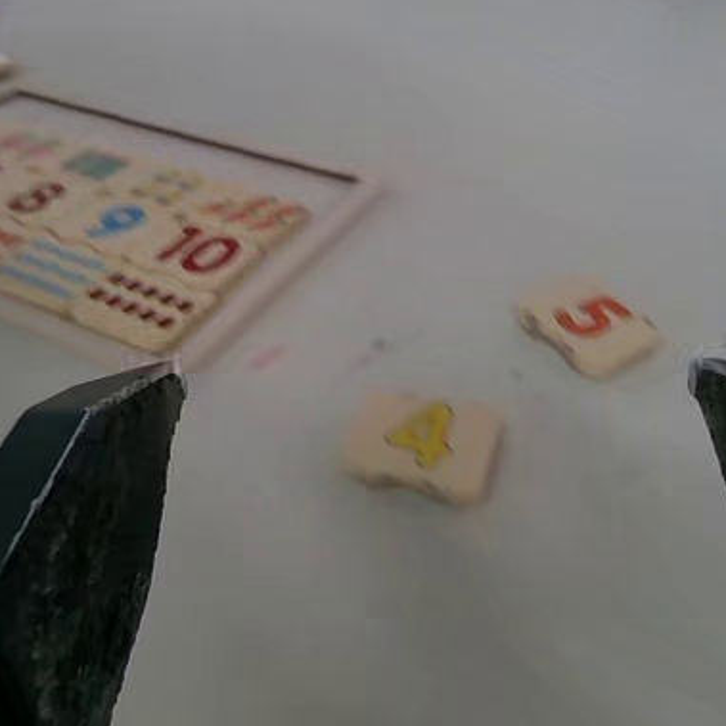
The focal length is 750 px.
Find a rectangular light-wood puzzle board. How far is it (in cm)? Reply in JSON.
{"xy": [129, 238], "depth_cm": 24.7}
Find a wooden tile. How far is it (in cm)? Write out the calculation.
Location: (431, 447)
Edge pixels: (353, 427), (493, 460)
Span in pixels = √((493 − 353)² + (460 − 427)²) = 144 px
Actual span ≈ 3.5 cm
Depth = focal length × actual span ÷ span in pixels = 750 × 3.5 ÷ 144 = 18.2 cm
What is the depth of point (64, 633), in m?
0.07
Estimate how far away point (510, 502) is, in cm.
16.9
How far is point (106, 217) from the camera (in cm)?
25.6
